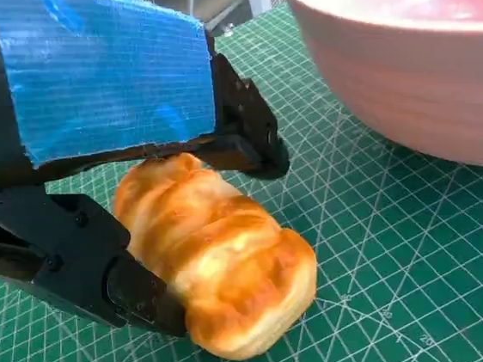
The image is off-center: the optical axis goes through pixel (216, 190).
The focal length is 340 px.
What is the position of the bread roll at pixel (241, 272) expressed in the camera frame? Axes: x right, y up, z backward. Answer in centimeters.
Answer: (0.9, -3.1, -12.7)
